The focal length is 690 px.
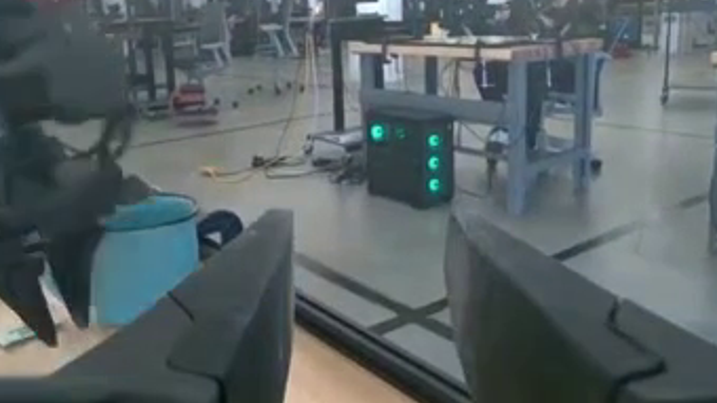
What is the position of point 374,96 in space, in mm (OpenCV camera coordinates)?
(86, -619, 3977)

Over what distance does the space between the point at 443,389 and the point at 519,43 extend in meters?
3.206

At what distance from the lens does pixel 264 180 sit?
427.9 centimetres

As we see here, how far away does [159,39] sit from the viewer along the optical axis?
4813 mm

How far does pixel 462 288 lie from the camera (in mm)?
105

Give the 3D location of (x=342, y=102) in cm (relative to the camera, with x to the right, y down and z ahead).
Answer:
(-11.2, -66.7, 454.7)

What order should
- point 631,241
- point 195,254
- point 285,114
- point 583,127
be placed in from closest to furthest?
1. point 195,254
2. point 631,241
3. point 583,127
4. point 285,114

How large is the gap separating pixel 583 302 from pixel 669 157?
4.282 meters

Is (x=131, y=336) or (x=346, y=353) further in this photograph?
(x=346, y=353)

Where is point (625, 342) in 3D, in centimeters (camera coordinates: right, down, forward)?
(2.5, 1.3, 6.8)

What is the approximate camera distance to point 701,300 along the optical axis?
2637 mm

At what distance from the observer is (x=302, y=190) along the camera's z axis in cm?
406.6

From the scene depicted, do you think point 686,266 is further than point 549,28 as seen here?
No

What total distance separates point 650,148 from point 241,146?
8.280 feet

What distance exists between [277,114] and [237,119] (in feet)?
0.952

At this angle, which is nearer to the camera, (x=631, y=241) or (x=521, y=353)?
(x=521, y=353)

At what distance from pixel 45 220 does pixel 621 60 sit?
3.933m

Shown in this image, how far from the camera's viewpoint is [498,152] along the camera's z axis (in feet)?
12.721

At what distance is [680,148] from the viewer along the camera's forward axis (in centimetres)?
396.6

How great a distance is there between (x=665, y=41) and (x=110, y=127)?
3.761 m

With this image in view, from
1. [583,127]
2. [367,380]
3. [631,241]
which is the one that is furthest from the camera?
[583,127]

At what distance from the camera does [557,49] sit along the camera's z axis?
3.464 m

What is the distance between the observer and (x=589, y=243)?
3.195 m
